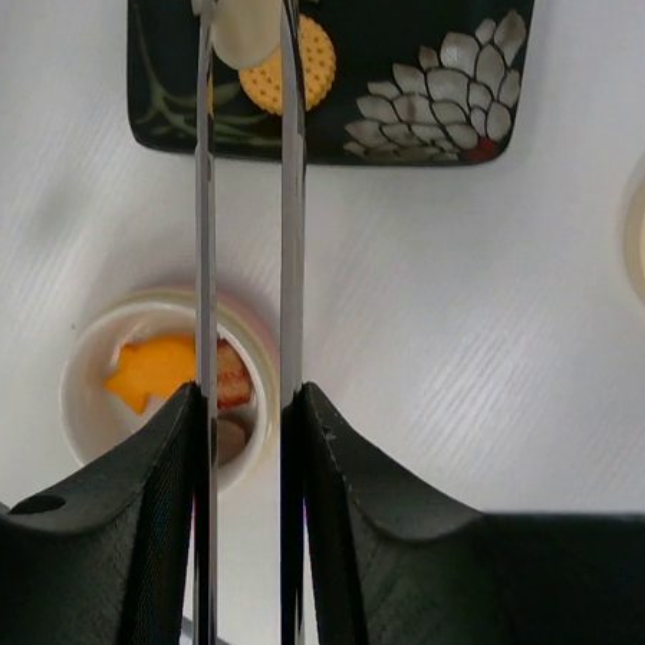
Query: Along the tool's pointing axis, how far past the tip is the black floral plate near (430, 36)? Use a full sentence.
Result: Ignoring sideways offset, the black floral plate is ahead of the fingertips along the tool axis by 20.2 centimetres.
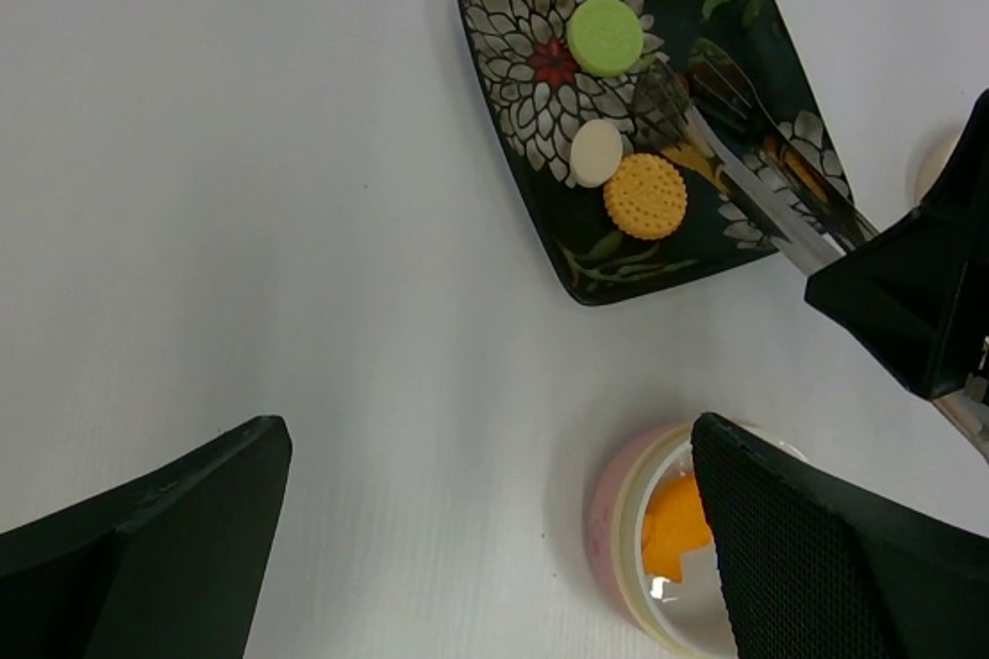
Query: Along the tool's pointing axis, how far past the tip is the orange biscuit near (643, 193)? Use a full sentence.
Result: Ignoring sideways offset, the orange biscuit near (643, 193) is ahead of the fingertips along the tool axis by 22.1 centimetres.
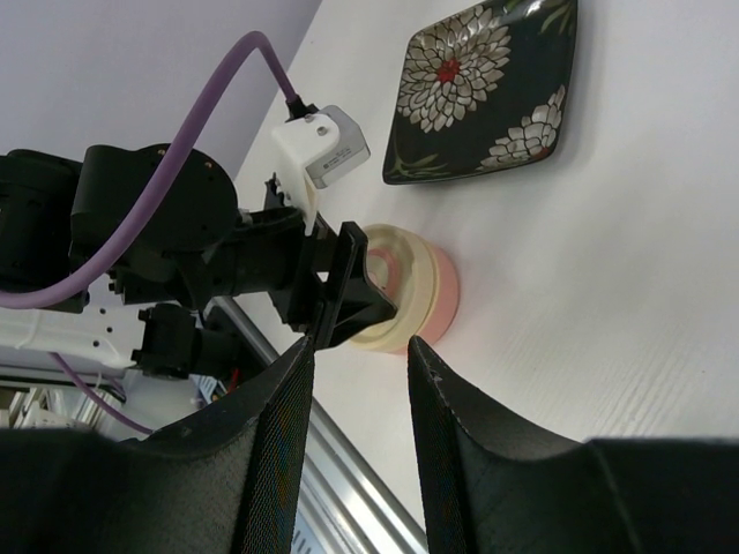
Query: Along the tool's pointing axis, how far past the tip is the black floral plate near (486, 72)? Use a full sentence.
Result: Ignoring sideways offset, the black floral plate is ahead of the fingertips along the tool axis by 37.0 centimetres.
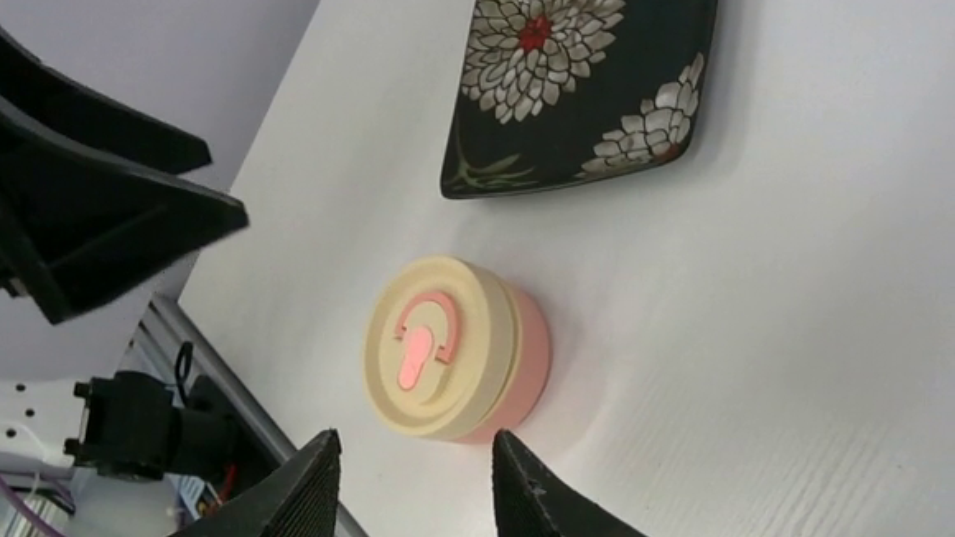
Query: Along the tool's pointing axis, how far past the tip is the black floral plate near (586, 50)? Use a full sentence.
Result: Ignoring sideways offset, the black floral plate is ahead of the fingertips along the tool axis by 36.4 centimetres.
